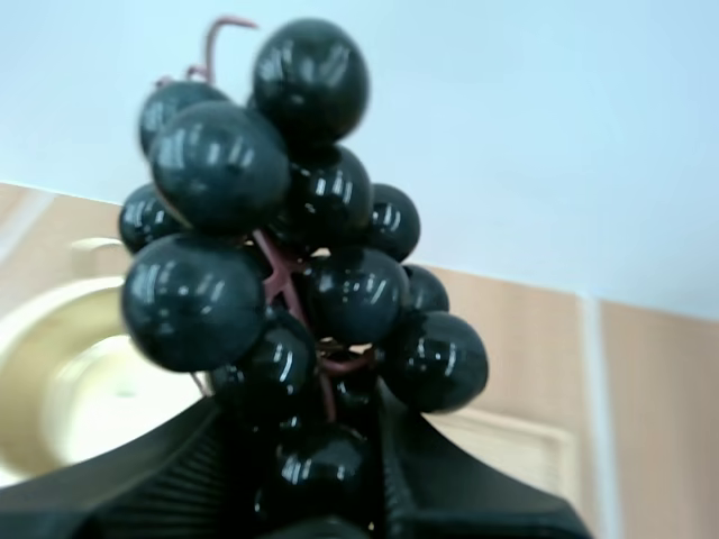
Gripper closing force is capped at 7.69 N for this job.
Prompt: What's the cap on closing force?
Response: Closing force is capped at 7.69 N.

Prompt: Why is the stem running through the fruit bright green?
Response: It isn't green, the stem is a reddish-purple colour.

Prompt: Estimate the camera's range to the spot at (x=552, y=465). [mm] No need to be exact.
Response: 347 millimetres

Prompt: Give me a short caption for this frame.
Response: Gripper holding a bunch of dark grapes

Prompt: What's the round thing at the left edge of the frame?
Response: a shiny gold-toned metal pot or bowl

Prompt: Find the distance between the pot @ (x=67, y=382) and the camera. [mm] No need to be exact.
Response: 312 millimetres

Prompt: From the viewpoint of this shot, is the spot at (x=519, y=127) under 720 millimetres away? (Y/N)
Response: Y

